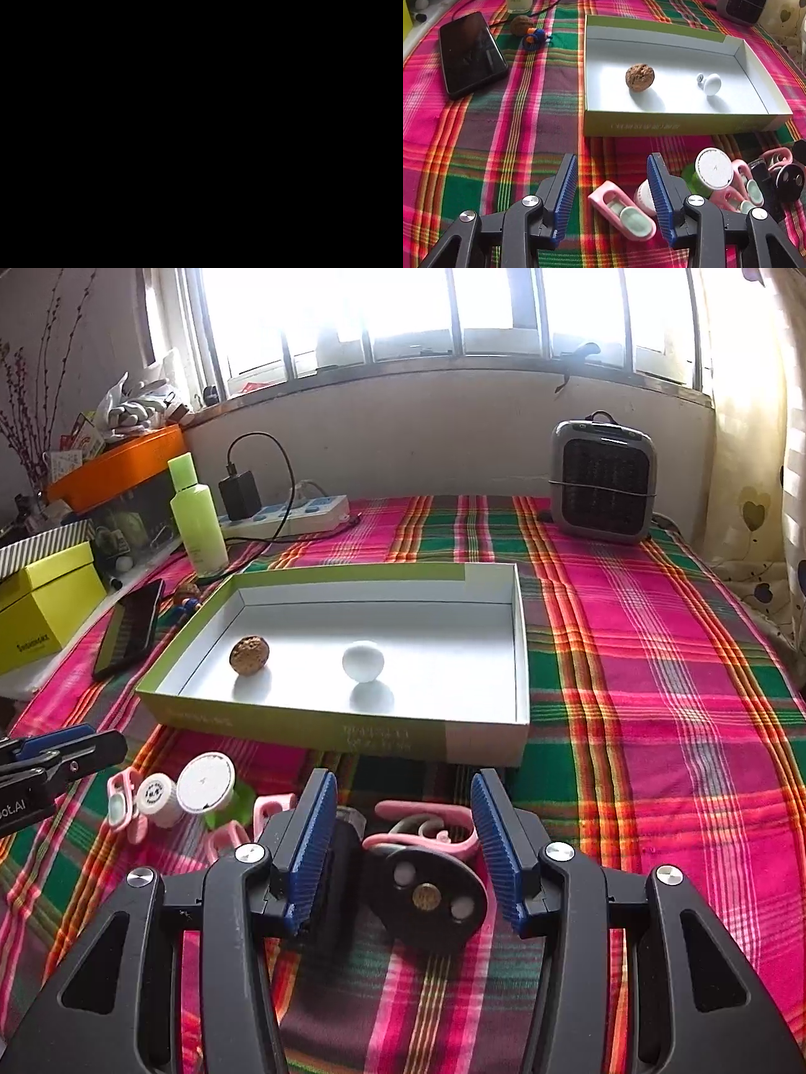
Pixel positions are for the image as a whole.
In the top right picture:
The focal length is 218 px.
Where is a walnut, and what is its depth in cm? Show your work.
Location: (639, 77)
Opposite edges: (625, 78), (654, 78)
Apparent span = 654 − 625 = 29 px
Real span ≈ 2.9 cm
Distance = focal length × real span / apparent span = 218 × 2.9 / 29 = 21.8 cm
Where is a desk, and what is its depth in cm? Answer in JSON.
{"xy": [435, 146], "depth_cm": 14.7}
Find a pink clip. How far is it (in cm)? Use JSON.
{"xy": [622, 210], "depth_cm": 12.7}
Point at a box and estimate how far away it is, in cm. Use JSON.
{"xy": [682, 123], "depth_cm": 17.7}
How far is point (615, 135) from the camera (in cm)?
18.2
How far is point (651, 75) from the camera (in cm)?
21.0
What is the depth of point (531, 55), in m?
0.24
